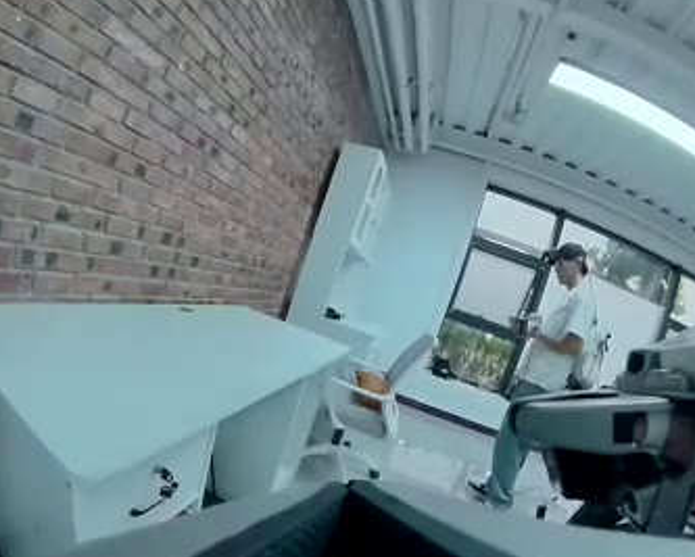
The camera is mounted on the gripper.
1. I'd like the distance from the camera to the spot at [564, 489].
Roughly 17.9 centimetres.
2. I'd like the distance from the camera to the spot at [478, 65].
Roughly 202.5 centimetres.
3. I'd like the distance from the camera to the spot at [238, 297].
Roughly 149.4 centimetres.
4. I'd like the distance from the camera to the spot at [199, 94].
Roughly 90.5 centimetres.
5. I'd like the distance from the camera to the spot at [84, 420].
Roughly 30.2 centimetres.
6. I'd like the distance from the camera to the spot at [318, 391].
Roughly 128.1 centimetres.
